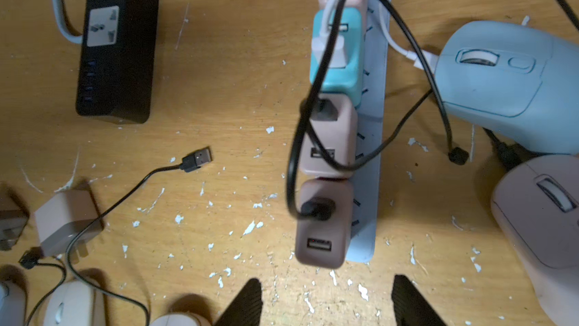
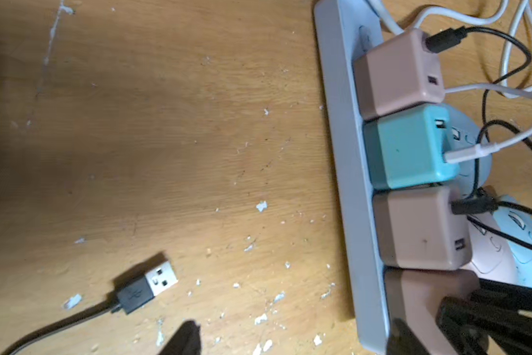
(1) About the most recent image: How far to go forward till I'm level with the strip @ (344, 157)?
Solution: 12.9 cm
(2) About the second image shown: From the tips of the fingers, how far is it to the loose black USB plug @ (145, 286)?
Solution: 9.5 cm
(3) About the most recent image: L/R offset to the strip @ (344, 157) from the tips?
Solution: 3.8 cm right
